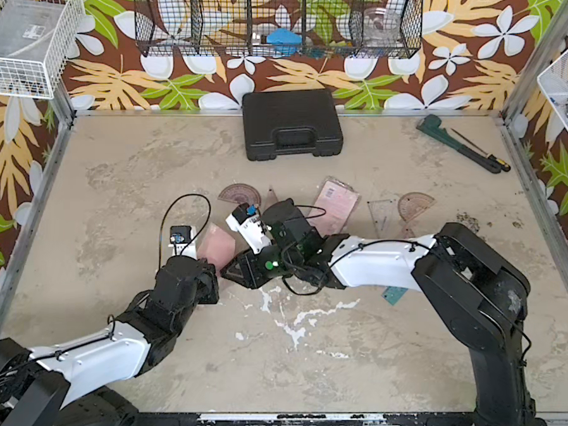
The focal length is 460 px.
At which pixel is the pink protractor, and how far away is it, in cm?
(410, 204), 105.3 cm
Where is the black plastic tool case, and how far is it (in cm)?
(275, 121), 117.1 cm
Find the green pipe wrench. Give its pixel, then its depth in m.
(430, 124), 1.195 m
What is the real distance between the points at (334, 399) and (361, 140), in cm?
61.4
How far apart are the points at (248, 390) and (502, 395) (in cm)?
41.3
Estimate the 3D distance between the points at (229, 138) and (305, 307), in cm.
47.1
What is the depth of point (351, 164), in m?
1.137
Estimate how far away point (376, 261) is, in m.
0.620
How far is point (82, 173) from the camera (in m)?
1.113
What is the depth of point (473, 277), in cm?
55.8
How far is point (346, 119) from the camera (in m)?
1.226
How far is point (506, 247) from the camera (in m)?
0.991
